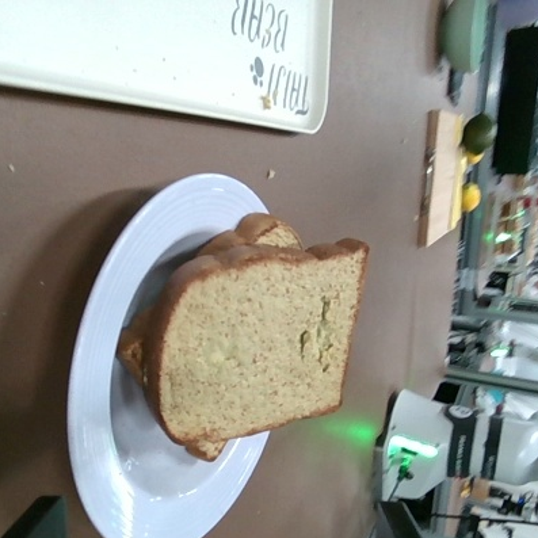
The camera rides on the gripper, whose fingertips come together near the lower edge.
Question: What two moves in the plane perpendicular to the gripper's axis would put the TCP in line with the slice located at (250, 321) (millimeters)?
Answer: 7 mm to the right; 57 mm up

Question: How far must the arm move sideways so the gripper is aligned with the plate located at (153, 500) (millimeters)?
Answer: 47 mm to the left

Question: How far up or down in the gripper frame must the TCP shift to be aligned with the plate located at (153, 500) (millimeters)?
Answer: 44 mm down

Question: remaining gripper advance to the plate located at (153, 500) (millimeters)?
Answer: 126 mm

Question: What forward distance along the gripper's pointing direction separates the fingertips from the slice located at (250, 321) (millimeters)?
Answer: 121 mm

